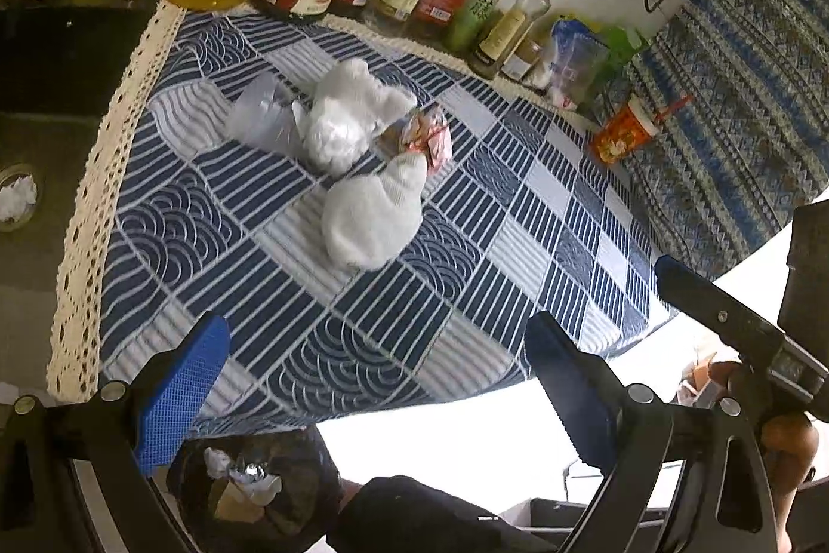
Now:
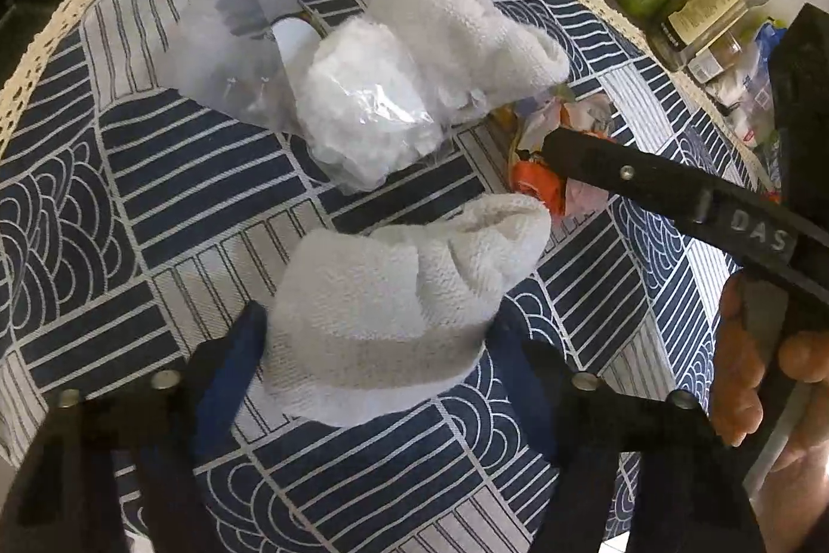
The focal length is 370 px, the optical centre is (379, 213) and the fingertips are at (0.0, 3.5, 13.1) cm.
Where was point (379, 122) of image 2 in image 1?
[348, 140]
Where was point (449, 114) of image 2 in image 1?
[369, 134]
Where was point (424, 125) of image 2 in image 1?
[363, 139]
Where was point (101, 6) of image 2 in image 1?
[161, 99]
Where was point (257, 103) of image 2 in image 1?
[287, 142]
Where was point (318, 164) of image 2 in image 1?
[319, 166]
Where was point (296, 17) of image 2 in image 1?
[295, 99]
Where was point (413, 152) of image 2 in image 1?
[359, 152]
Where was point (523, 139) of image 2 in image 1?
[404, 138]
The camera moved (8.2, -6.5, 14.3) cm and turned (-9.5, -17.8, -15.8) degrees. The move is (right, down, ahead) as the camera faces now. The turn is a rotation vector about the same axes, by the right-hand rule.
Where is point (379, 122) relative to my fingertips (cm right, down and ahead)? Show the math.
Match in image 1: (348, 140)
Lens distortion: small
With the camera's turn undone = (348, 140) rotated by (9.5, 17.8, 15.8) degrees = (497, 81)
Parallax in x = 497 - 379 = 118 px
Pixels from centre = 497 - 379 = 118 px
Depth = (focal length × move right - pixels from centre × move ahead) / parallax = (370 × 8.2 - 118 × 14.3) / 118 = (3034 - 1687.4) / 118 = 1346.6 / 118 = 11.4 cm
Right of the camera = (x - centre x) × depth / focal length = (379 - 379) × 11.4 / 370 = 0.0 cm
Down from the camera = (y - centre y) × depth / focal length = (122 - 213) × 11.4 / 370 = -2.8 cm
From the fingertips = (right, down, depth) - fingertips = (0.0, -2.8, 11.4) - (0.0, 3.5, 13.1) = (0.0, -6.3, -1.7) cm
Between the fingers? no
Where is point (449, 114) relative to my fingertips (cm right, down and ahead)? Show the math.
Match in image 1: (369, 134)
Lens distortion: small
With the camera's turn undone = (369, 134) rotated by (9.5, 17.8, 15.8) degrees = (522, 78)
Parallax in x = 522 - 449 = 73 px
Pixels from centre = 522 - 379 = 143 px
Depth = (focal length × move right - pixels from centre × move ahead) / parallax = (370 × 8.2 - 143 × 14.3) / 73 = (3034 - 2044.9) / 73 = 989.1 / 73 = 13.5 cm
Right of the camera ≈ 2.7 cm
Down from the camera ≈ -3.8 cm
From the fingertips = (right, down, depth) - fingertips = (2.7, -3.8, 13.5) - (0.0, 3.5, 13.1) = (2.7, -7.3, 0.4) cm
Between the fingers? no
